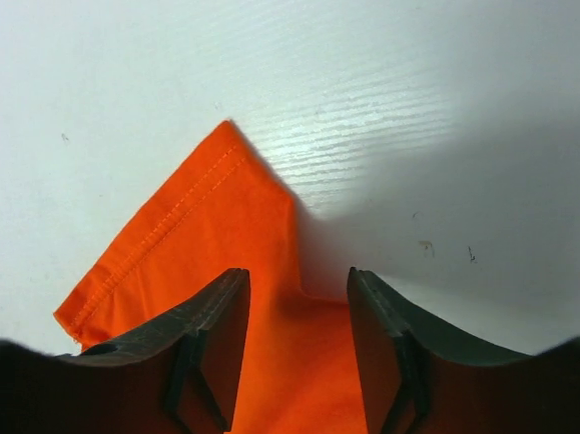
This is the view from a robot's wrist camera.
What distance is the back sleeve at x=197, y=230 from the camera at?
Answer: about 0.180 m
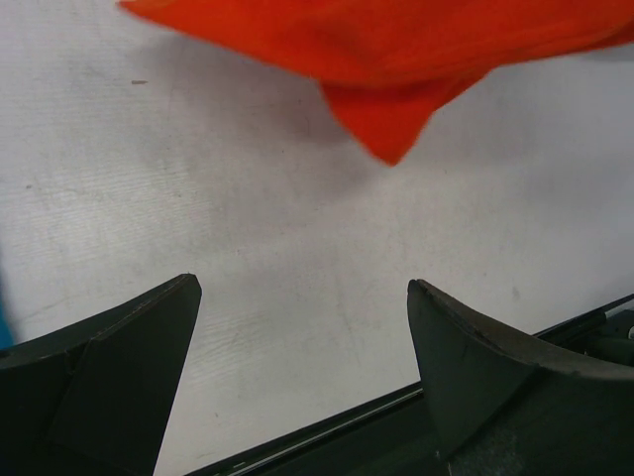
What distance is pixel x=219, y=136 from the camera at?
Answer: about 0.355 m
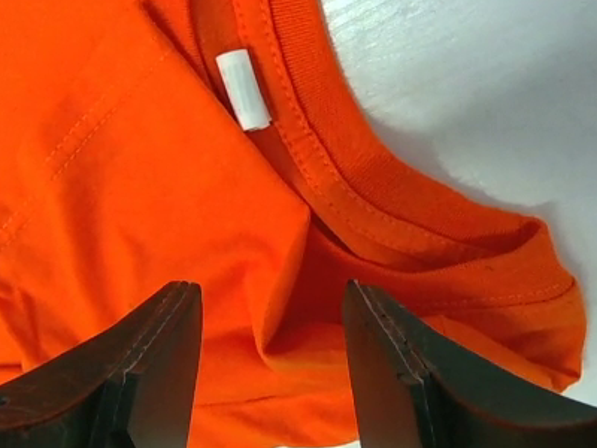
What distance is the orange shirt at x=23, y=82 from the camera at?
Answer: about 0.220 m
